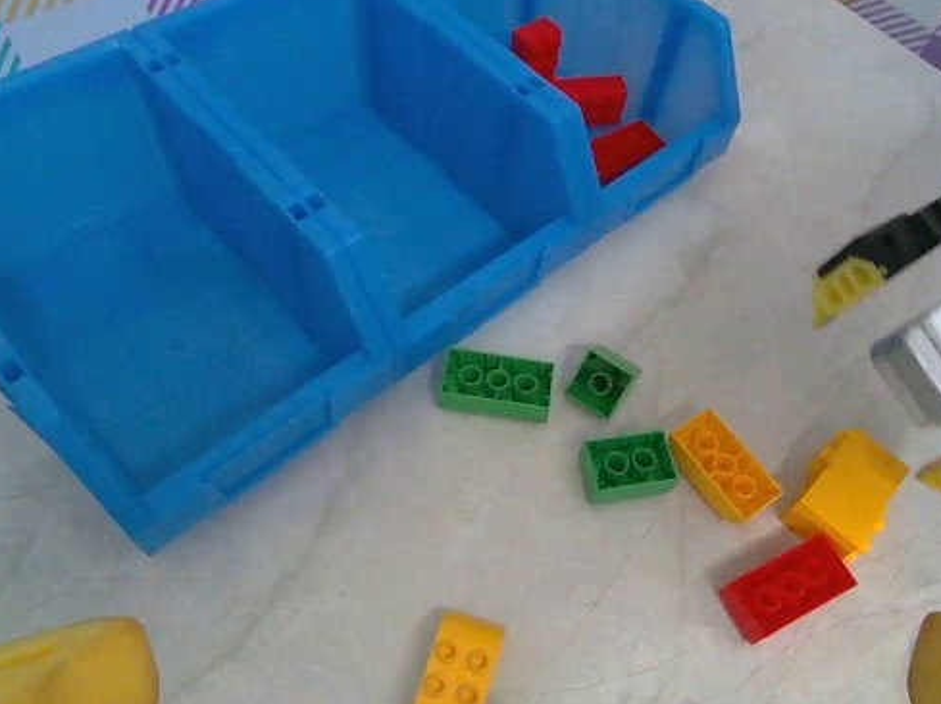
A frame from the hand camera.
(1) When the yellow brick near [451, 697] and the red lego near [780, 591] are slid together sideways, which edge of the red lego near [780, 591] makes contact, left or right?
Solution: left
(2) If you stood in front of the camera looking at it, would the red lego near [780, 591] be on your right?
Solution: no
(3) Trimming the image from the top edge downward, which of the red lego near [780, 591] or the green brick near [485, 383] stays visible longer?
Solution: the red lego
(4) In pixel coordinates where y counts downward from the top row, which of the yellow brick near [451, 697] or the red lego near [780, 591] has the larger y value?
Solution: the yellow brick
